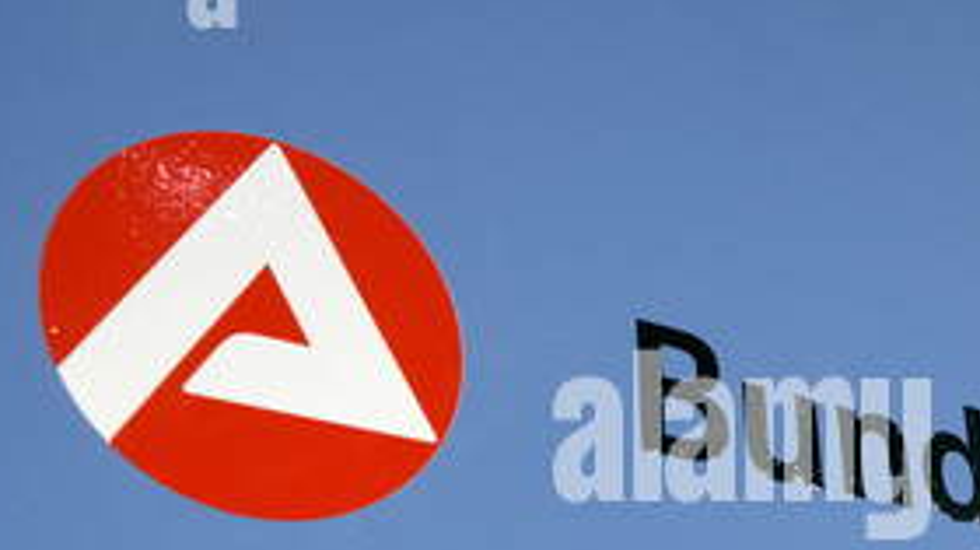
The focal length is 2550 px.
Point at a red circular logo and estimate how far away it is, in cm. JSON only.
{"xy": [250, 327], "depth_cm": 167.0}
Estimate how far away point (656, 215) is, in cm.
180.9
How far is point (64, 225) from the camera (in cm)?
163.0
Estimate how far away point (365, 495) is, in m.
1.693
